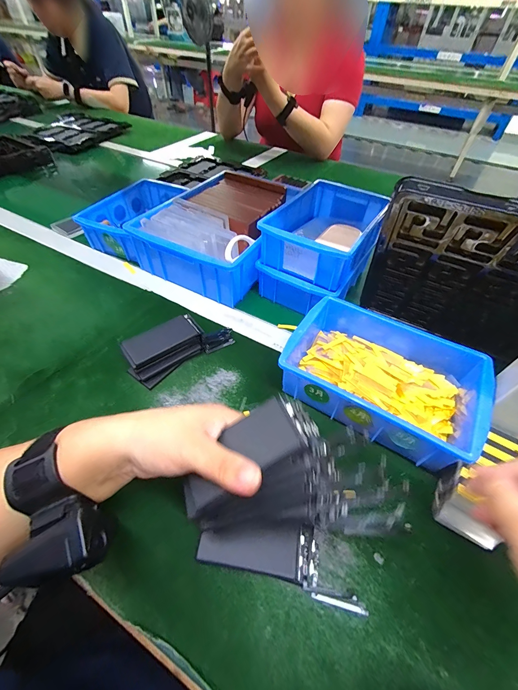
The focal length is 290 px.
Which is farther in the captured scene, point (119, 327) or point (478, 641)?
point (119, 327)

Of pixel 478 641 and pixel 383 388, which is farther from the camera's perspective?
pixel 383 388

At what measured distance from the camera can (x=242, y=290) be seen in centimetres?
45.1

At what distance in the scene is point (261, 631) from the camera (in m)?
0.217

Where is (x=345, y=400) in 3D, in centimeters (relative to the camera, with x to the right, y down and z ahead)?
(8.8, 5.7, 29.2)

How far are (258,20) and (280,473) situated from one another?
47.47 inches

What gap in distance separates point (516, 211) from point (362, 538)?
0.292 m

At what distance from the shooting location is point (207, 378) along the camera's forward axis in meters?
0.362

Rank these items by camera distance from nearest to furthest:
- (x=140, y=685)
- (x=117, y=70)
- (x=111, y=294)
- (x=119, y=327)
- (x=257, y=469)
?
(x=257, y=469) < (x=140, y=685) < (x=119, y=327) < (x=111, y=294) < (x=117, y=70)

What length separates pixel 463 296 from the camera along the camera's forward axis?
331 mm

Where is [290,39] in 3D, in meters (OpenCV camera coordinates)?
(0.093, -0.897, 0.846)

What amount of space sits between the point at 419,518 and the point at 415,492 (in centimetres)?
2.3

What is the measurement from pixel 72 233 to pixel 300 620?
698 millimetres

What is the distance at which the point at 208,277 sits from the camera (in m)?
0.427

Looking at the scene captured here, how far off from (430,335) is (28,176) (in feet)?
3.571

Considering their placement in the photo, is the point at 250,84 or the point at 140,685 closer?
the point at 140,685

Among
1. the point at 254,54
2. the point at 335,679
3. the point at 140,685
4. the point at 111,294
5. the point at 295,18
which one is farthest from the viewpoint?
the point at 295,18

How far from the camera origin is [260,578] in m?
0.236

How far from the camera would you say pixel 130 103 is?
132.5cm

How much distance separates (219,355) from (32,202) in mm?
934

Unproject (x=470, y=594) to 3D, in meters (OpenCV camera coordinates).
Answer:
(0.172, 0.203, 0.234)

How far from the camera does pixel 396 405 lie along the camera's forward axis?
31.6 centimetres

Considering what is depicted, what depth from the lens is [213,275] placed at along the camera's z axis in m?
0.418
